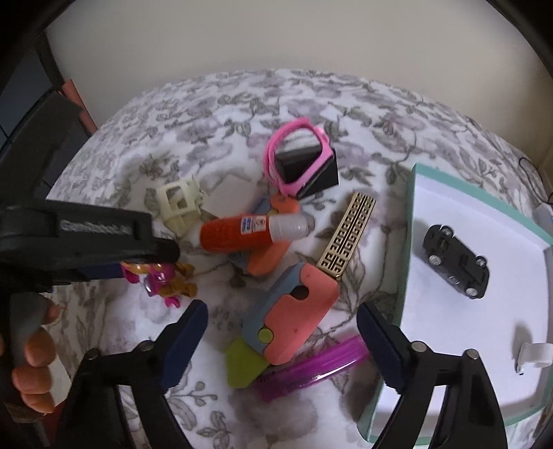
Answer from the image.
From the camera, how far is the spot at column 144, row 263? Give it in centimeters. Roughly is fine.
12 centimeters

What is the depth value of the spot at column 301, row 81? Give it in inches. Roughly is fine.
13 inches

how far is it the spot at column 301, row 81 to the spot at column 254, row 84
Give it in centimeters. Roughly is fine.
10 centimeters

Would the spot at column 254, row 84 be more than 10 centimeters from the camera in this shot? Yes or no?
Yes

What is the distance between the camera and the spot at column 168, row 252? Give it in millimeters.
143 millimeters

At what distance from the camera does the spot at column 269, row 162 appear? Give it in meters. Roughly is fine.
0.16 meters

